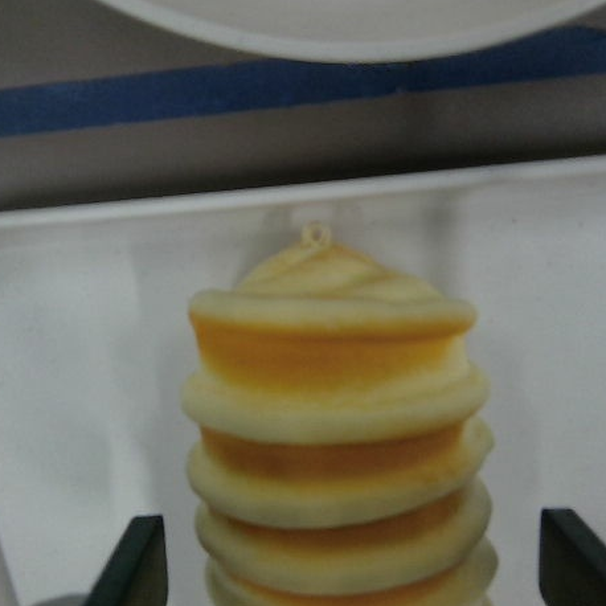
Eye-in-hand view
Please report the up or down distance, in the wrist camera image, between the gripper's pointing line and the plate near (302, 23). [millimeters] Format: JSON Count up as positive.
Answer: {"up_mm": 114}
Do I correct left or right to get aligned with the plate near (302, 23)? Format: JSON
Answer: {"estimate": "left"}
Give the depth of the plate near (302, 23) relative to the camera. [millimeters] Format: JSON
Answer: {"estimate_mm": 110}
